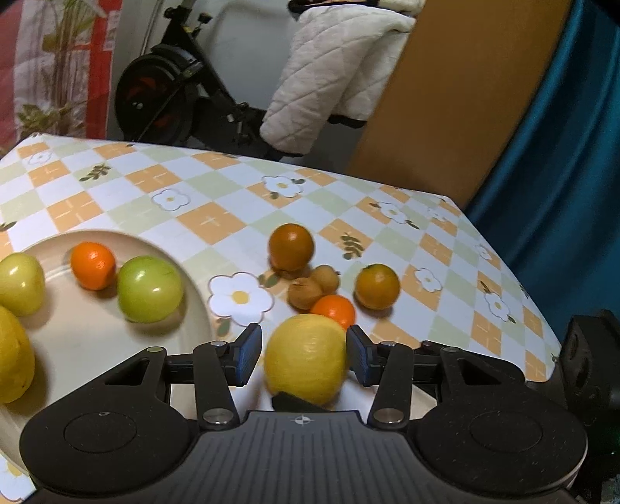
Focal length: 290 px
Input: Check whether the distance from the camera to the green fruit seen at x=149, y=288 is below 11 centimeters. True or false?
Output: False
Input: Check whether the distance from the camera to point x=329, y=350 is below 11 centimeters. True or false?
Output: False
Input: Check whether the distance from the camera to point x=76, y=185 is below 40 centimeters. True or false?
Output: True
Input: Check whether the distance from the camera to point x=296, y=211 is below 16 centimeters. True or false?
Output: False
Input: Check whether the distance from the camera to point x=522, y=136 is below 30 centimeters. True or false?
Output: False
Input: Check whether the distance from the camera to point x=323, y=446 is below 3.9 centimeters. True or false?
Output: False
